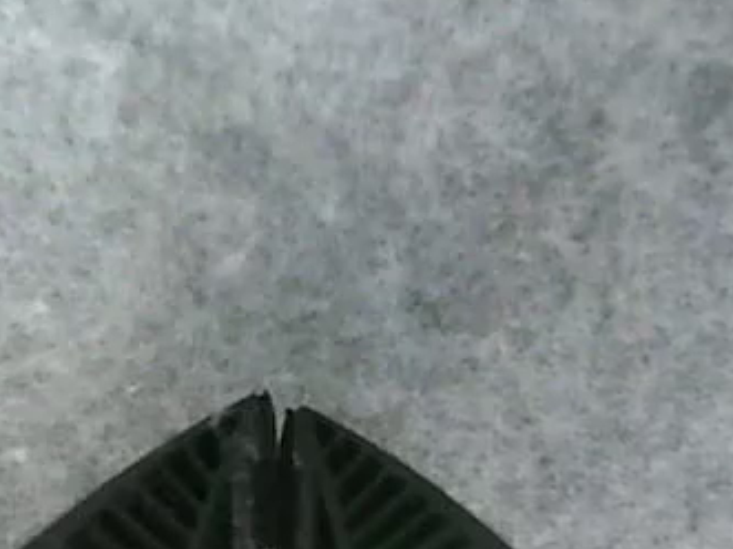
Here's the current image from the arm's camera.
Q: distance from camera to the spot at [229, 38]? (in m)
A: 0.110 m
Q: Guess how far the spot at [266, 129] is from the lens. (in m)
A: 0.114 m
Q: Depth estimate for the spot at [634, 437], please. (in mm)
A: 133 mm
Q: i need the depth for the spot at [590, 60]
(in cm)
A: 11.5 cm
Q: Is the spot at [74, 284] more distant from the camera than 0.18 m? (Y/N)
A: N
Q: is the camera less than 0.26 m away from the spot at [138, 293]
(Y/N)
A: Y
